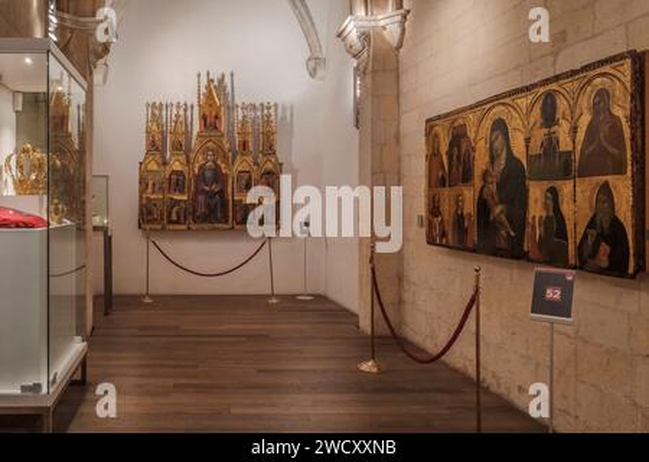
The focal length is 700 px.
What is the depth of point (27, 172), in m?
4.771
